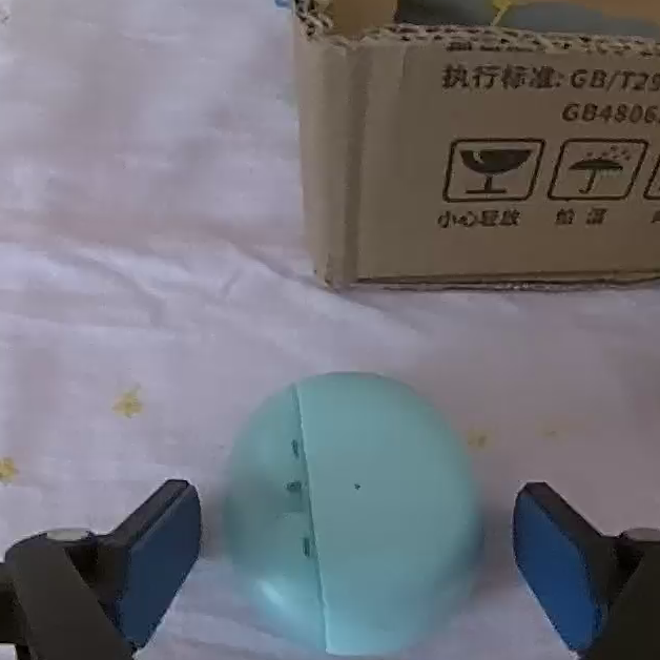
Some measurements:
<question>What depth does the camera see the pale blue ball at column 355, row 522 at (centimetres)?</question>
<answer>13</answer>
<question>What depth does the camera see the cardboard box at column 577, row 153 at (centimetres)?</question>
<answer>16</answer>
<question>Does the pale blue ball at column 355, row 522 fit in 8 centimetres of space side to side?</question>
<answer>Yes</answer>
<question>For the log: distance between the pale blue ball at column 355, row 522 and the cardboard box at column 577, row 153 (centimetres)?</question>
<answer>9</answer>
